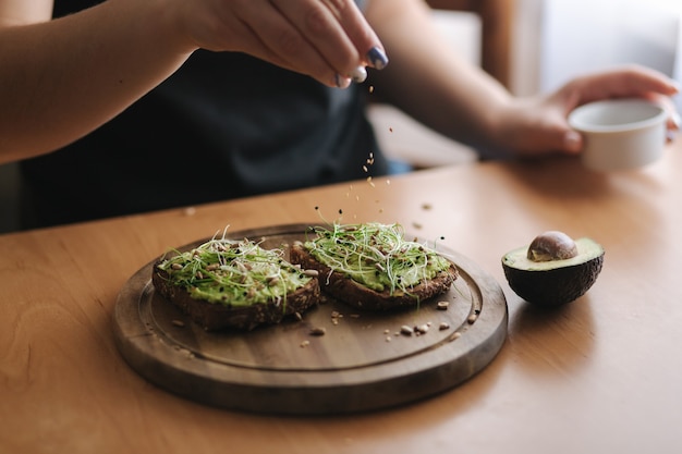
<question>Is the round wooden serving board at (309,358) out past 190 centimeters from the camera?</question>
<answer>nope</answer>
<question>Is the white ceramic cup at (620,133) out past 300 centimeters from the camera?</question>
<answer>nope</answer>
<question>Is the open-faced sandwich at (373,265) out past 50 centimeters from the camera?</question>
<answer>yep</answer>
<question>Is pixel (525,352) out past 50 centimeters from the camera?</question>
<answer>yep</answer>
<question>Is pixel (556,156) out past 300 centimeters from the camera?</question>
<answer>nope</answer>
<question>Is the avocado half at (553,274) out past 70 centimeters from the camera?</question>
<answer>yep</answer>
